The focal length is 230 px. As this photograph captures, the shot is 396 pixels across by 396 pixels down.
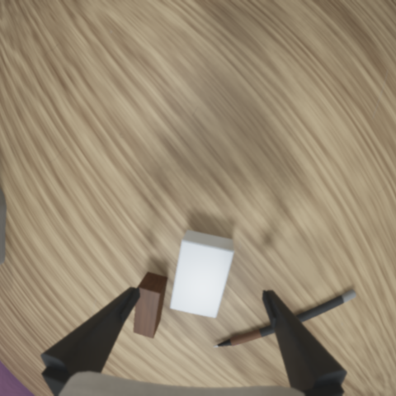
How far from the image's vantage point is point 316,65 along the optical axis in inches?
5.98

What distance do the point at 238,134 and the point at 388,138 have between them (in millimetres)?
140

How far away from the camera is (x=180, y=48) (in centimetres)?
16.2

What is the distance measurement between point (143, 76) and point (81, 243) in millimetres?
156

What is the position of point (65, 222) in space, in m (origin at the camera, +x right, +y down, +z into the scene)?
(-0.125, 0.023, 0.192)

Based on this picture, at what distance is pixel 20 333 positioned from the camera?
23.1 cm

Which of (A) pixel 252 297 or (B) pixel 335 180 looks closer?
(B) pixel 335 180

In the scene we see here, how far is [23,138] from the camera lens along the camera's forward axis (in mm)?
187

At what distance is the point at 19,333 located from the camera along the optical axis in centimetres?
23.1

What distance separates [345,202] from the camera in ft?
0.540

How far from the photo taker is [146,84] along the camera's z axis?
169 millimetres

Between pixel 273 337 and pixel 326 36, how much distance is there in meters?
0.286

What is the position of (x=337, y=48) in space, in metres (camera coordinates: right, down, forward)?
(0.119, -0.132, 0.147)

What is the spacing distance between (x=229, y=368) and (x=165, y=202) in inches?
7.39

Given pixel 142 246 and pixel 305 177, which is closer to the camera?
pixel 305 177

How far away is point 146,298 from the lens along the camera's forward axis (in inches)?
6.40
